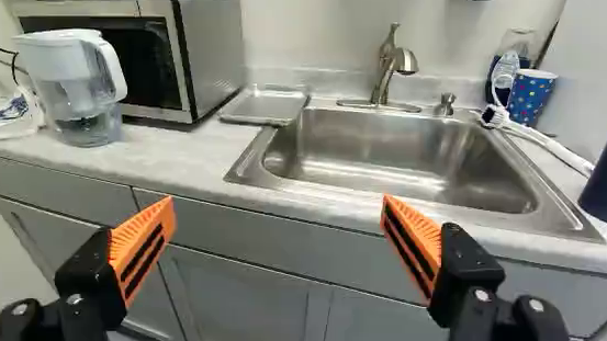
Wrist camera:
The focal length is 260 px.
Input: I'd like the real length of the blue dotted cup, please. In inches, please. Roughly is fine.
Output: 5 in
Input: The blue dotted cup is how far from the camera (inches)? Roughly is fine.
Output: 26 in
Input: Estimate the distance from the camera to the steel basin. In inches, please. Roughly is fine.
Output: 33 in
